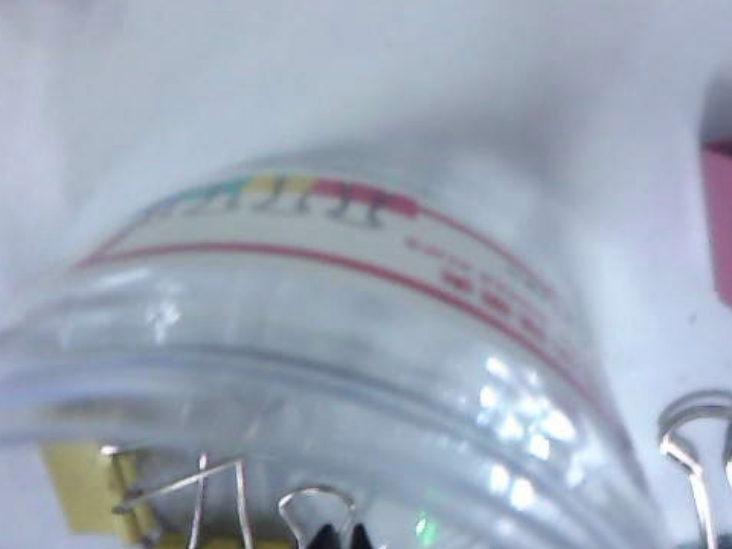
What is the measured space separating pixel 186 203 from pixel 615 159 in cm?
6.7

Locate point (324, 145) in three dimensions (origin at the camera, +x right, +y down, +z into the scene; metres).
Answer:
(-0.006, -0.020, 0.107)

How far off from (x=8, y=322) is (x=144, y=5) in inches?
2.28

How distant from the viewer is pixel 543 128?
0.102 m

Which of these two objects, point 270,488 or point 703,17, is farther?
point 270,488

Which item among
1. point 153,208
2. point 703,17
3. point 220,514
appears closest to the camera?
point 703,17

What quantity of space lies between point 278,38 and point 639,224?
62 millimetres

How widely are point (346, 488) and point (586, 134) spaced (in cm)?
7.6

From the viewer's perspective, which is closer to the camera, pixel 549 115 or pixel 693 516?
pixel 549 115

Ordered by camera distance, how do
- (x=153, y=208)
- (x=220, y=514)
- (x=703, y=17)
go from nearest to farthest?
(x=703, y=17)
(x=153, y=208)
(x=220, y=514)

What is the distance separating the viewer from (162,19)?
0.337ft

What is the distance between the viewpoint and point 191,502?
135mm

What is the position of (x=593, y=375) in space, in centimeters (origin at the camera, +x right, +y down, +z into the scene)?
(3.8, 1.7, 11.4)

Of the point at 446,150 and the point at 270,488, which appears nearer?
the point at 446,150

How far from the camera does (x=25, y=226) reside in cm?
11.8

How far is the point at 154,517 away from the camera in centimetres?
13.8

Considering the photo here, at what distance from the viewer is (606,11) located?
9.5cm

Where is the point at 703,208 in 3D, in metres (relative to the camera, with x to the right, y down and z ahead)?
(0.052, -0.010, 0.104)

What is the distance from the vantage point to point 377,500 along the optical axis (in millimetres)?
131

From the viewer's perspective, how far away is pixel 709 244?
0.106 m

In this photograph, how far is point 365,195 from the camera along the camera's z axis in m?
0.107

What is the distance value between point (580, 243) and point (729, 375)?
36mm
